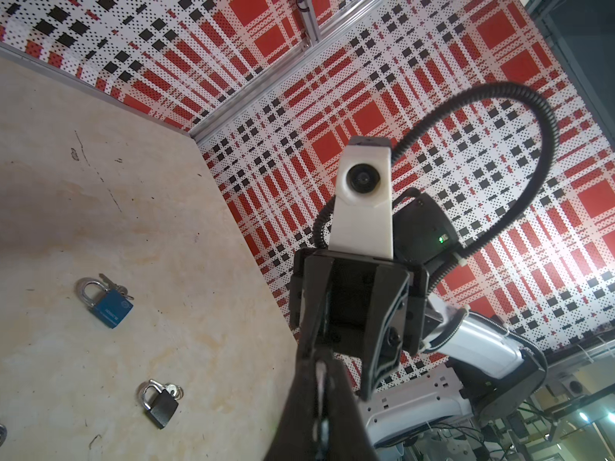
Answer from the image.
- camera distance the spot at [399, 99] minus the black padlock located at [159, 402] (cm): 37
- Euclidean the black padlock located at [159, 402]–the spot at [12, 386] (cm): 14
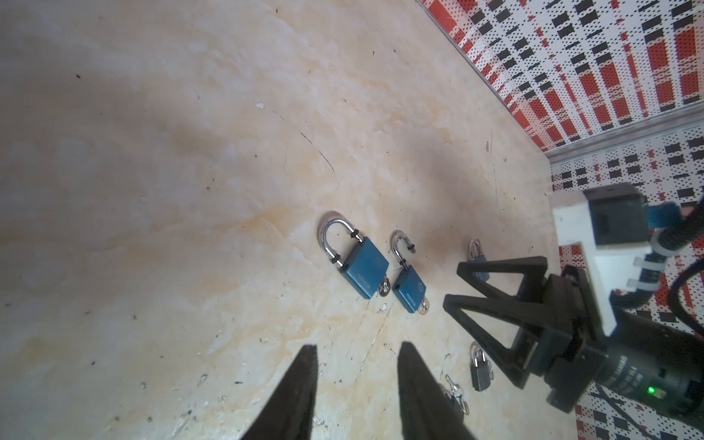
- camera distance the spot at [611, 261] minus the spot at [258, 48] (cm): -6
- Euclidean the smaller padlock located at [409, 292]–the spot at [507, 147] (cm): 45
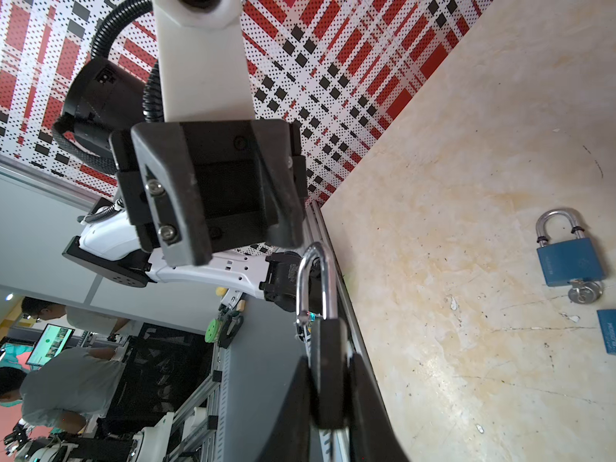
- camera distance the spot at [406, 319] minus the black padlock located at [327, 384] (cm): 30
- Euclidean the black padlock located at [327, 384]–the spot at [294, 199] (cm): 6
